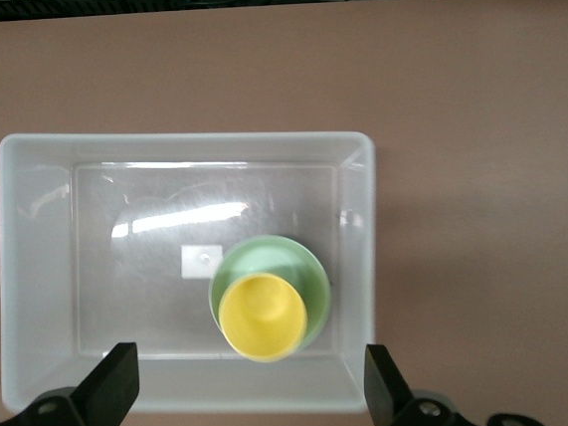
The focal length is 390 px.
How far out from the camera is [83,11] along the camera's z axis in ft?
1.439

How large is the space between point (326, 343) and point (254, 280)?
0.477 feet

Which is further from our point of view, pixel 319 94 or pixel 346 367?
pixel 319 94

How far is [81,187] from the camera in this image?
1.387ft

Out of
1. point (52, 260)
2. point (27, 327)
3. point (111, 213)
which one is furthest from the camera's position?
point (111, 213)

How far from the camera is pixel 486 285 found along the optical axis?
0.434 meters

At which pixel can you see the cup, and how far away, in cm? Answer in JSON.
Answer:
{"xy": [263, 317], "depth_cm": 35.3}

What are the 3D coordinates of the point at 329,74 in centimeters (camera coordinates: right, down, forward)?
(5.1, -15.4, 43.2)

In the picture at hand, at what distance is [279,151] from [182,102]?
5.21 inches

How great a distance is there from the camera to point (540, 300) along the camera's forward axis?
1.428 feet

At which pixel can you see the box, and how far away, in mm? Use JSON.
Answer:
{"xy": [24, 278], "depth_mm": 342}

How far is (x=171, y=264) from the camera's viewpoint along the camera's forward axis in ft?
1.397

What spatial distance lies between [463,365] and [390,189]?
0.215 m

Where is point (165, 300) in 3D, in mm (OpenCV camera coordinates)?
(-133, 97, 426)

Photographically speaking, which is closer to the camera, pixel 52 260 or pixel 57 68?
pixel 52 260

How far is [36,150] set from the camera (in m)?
0.345

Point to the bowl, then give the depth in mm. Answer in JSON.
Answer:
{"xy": [309, 270], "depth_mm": 379}

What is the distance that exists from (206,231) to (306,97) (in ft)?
0.611

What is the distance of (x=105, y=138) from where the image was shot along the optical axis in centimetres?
32.8

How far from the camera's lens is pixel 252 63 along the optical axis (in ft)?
1.413
